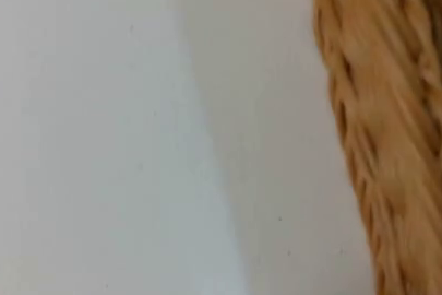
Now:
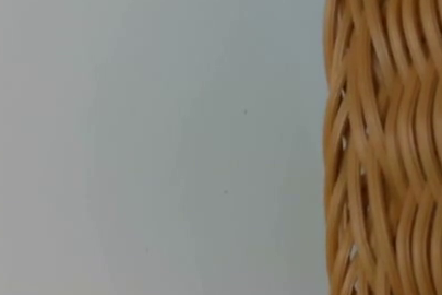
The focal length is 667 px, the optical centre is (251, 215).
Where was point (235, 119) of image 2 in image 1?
out of view
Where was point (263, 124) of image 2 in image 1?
out of view
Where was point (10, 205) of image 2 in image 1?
out of view
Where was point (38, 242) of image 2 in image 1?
out of view
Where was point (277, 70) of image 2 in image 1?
out of view
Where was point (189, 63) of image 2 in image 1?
out of view
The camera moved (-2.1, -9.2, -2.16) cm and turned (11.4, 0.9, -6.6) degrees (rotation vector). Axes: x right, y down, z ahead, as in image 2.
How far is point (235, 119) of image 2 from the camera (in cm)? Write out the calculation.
In image 1: out of view, so can't triangulate
Estimated depth ≈ 28.1 cm
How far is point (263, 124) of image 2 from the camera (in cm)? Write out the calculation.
In image 1: out of view, so can't triangulate
Estimated depth ≈ 28.7 cm
